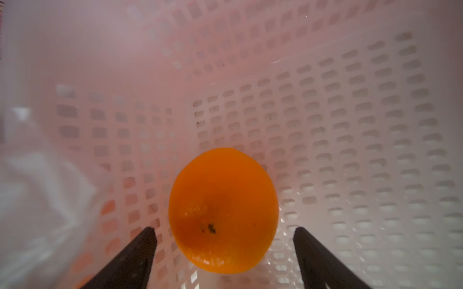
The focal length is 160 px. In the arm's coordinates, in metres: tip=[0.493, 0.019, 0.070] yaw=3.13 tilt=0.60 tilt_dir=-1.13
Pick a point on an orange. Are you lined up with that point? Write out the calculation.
Orange: pixel (223, 200)
Where the gripper would land if lowered straight down: (224, 236)
Offset right in the picture ≈ 0.000 m
Offset up in the picture ≈ 0.020 m
Picture right, in the arm's axes = (cos(yaw), sin(yaw)) = (cos(3.13), sin(3.13)) = (-1.000, 0.012)
Picture up, in the arm's axes = (-sin(yaw), cos(yaw)) = (-0.012, -1.000)
Move = offset right × picture right + offset up × picture up = 0.000 × (-1.000, 0.012) + 0.020 × (-0.012, -1.000) = (0.000, -0.020) m
Goal = tip + move = (0.493, 0.019) + (0.000, -0.020) = (0.493, -0.001) m
Distance to move = √(0.000² + (-0.020)²) = 0.02000 m
Lined up (within 0.02 m)? 0.02000 ≥ 0.02, so no
